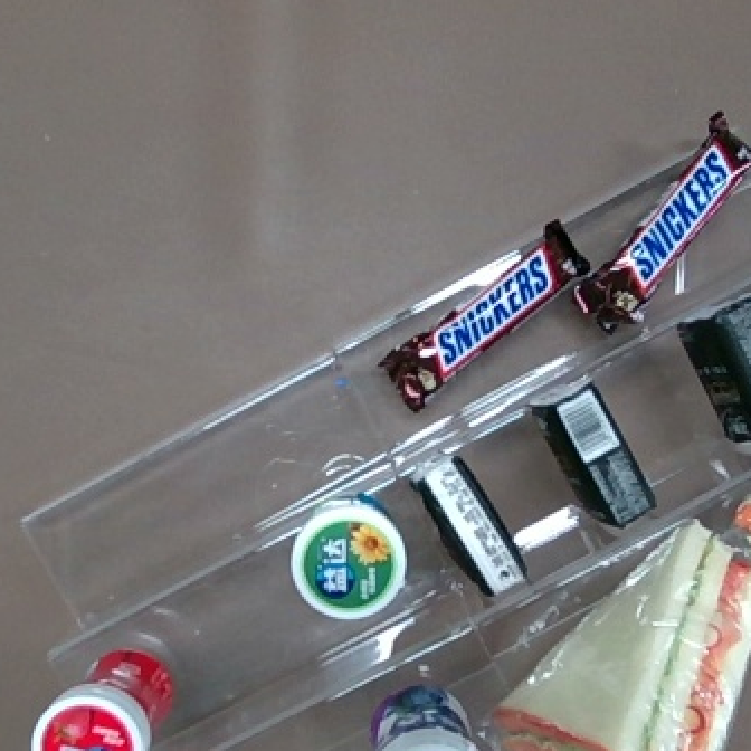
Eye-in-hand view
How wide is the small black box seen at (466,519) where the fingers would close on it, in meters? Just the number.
0.028
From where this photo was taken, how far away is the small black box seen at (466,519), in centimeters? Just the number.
43.5
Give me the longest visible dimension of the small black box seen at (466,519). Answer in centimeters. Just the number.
7.5
